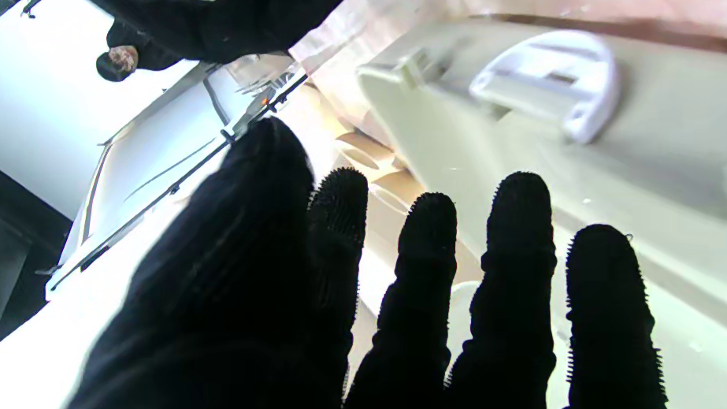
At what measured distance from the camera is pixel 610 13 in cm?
15.0

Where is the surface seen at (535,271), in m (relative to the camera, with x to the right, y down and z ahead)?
(0.045, 0.017, 0.114)

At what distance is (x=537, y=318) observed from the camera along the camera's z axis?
0.11 meters

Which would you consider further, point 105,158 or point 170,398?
point 105,158

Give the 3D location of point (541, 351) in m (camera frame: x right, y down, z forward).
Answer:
(0.043, 0.035, 0.104)

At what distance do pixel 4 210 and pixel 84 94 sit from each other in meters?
0.98

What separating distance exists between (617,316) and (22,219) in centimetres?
385.4

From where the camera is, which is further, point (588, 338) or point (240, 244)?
point (588, 338)

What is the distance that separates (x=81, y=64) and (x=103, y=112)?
0.34 m

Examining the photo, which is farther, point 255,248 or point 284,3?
point 284,3

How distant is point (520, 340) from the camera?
0.10 m

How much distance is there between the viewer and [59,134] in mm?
2911

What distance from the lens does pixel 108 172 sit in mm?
2465

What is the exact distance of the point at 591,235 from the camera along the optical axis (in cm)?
11.3

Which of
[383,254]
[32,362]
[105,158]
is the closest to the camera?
[383,254]

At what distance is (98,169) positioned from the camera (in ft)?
8.77

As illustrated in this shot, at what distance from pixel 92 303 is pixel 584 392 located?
3.178ft

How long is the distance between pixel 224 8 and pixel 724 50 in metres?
0.18

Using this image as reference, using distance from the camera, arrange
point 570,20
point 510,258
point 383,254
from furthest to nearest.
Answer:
point 383,254
point 570,20
point 510,258

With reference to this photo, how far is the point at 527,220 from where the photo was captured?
4.57 inches

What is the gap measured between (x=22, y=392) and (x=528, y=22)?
3.335 ft

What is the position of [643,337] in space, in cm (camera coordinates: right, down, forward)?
(6.4, 3.1, 10.0)

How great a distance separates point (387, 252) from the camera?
48.7 cm
